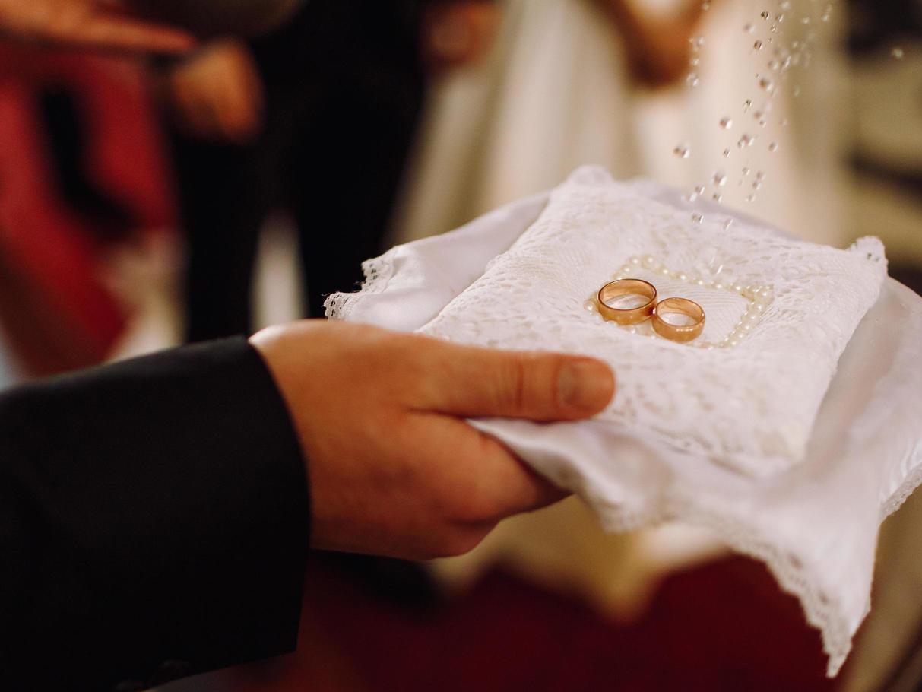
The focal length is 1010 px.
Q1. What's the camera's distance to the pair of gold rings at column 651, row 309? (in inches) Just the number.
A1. 14.1

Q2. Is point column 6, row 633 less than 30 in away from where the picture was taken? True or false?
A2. True

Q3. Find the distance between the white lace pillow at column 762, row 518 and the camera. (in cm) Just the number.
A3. 30.9

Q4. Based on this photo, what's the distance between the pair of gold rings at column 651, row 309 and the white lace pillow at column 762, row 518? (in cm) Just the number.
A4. 8.8

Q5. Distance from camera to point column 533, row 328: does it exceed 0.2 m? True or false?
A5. True

